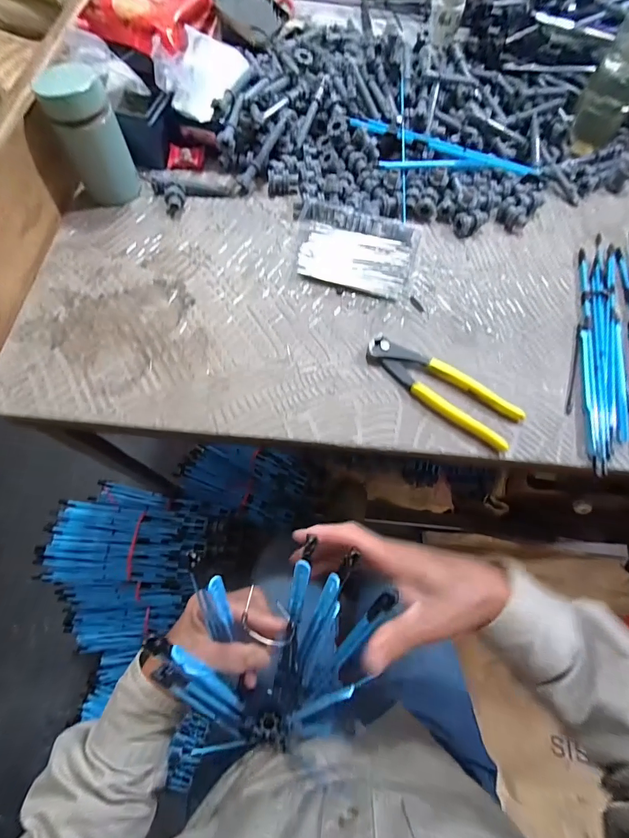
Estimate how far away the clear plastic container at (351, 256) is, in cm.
44.5
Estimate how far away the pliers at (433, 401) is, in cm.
38.6
